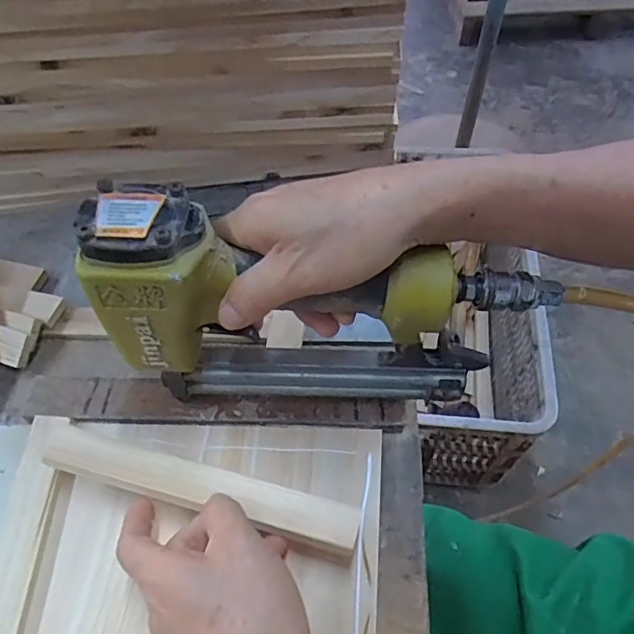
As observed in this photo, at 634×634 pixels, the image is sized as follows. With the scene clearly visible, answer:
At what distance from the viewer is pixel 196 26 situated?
0.384 meters

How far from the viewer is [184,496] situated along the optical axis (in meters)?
0.326

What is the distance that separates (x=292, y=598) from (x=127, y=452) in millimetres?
150

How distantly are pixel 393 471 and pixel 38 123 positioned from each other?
1.332ft

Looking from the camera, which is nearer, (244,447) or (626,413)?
(244,447)

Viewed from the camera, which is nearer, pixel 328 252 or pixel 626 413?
pixel 328 252

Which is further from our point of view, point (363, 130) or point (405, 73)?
point (405, 73)

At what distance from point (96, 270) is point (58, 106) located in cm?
26.1

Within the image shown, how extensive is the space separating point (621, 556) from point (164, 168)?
1.664 feet

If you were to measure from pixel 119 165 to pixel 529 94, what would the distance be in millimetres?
1574

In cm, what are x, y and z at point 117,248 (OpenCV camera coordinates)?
(-9.3, -3.2, 25.1)

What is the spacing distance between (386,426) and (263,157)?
0.276 meters

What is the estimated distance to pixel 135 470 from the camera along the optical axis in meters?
0.335

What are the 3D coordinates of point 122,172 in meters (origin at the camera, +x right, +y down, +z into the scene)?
(-0.184, -0.137, 0.509)

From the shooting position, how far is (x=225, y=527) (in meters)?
0.274

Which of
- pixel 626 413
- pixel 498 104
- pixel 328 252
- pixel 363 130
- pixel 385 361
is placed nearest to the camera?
pixel 328 252

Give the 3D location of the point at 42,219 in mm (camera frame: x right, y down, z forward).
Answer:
(-268, -96, 525)

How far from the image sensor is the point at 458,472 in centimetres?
101.6

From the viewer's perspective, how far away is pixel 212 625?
241mm

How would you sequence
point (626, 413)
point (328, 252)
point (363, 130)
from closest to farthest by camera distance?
point (328, 252)
point (363, 130)
point (626, 413)

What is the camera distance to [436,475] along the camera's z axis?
40.33 inches

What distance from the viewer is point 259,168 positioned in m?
0.517

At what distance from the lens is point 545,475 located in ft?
3.406
